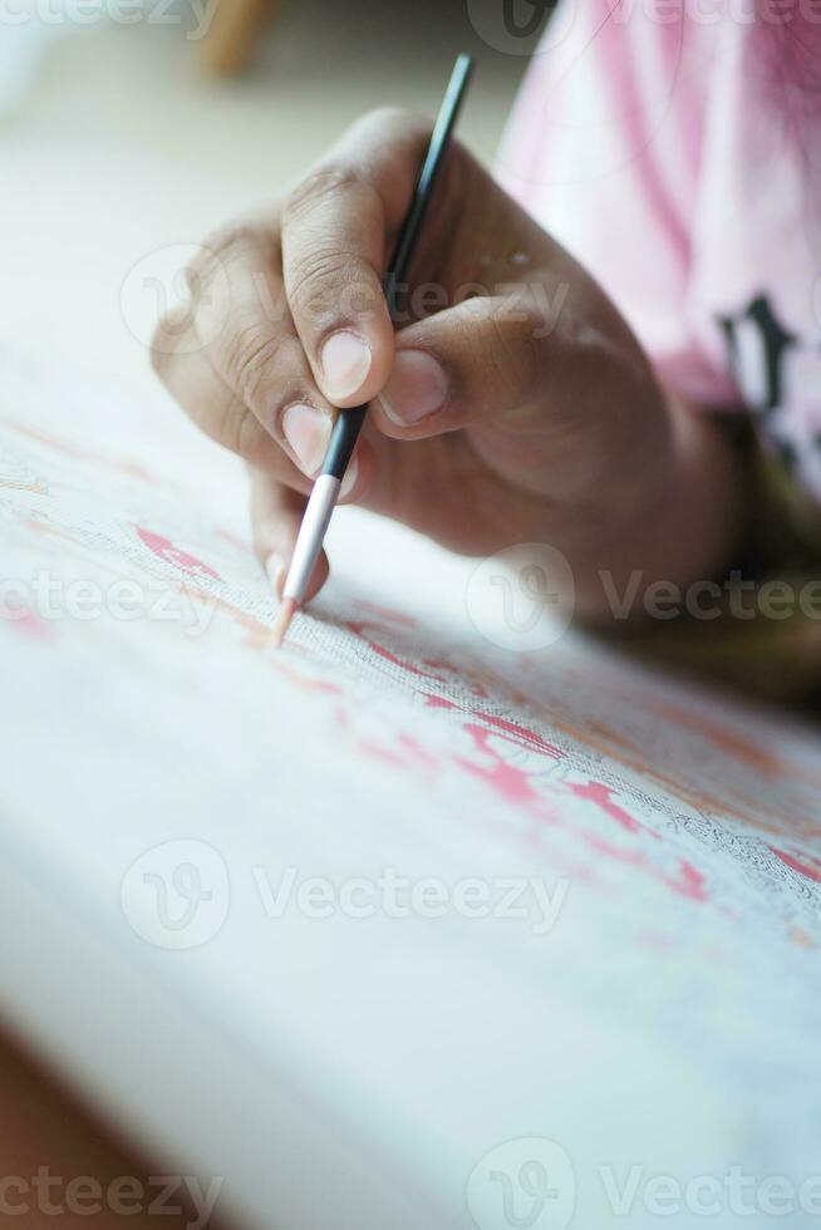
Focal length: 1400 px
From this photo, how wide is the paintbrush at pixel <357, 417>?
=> About 6mm
